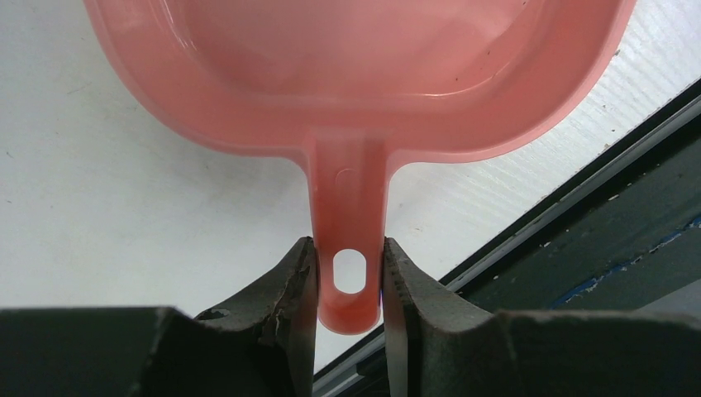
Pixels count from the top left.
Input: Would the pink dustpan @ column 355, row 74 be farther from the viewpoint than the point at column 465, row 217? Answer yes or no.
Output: No.
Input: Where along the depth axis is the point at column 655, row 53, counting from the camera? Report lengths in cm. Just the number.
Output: 14.0
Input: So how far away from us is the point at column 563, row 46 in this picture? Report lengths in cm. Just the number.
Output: 10.2
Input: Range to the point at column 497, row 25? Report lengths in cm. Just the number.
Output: 11.8
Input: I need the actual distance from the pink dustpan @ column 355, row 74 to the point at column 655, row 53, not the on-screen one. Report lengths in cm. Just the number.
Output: 12.0
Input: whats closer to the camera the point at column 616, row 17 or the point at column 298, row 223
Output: point at column 616, row 17
